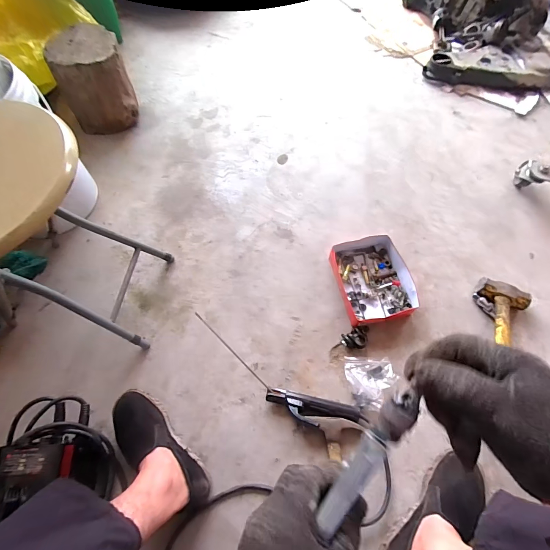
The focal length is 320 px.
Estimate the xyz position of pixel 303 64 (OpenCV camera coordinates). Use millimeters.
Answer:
(108, -808, 1212)

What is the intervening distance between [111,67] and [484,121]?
1.189 metres

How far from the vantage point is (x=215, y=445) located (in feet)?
2.121

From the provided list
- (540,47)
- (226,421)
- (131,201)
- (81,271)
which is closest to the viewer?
(226,421)

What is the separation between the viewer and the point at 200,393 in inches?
26.89

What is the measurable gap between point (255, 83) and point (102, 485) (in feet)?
4.175

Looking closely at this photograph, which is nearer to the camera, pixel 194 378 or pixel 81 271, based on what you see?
pixel 194 378

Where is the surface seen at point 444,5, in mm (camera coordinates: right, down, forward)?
(672, -1068, 1248)

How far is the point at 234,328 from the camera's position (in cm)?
74.8

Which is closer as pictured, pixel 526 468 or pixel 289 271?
pixel 526 468

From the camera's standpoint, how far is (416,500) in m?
0.593

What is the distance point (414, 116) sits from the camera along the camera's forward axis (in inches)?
41.28

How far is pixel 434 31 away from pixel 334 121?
64.3 cm

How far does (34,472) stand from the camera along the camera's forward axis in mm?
488

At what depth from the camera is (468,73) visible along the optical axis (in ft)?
3.546

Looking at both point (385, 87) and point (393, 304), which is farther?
point (385, 87)

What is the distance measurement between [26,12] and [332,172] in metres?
1.206

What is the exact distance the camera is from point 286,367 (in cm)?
72.6

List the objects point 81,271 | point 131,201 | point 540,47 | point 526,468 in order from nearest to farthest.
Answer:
point 526,468 < point 81,271 < point 131,201 < point 540,47

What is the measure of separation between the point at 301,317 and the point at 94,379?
484 millimetres

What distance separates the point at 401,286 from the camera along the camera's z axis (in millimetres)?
770

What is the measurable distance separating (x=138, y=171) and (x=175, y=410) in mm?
711

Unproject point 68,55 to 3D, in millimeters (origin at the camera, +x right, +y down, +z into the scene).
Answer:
(-574, -609, 875)
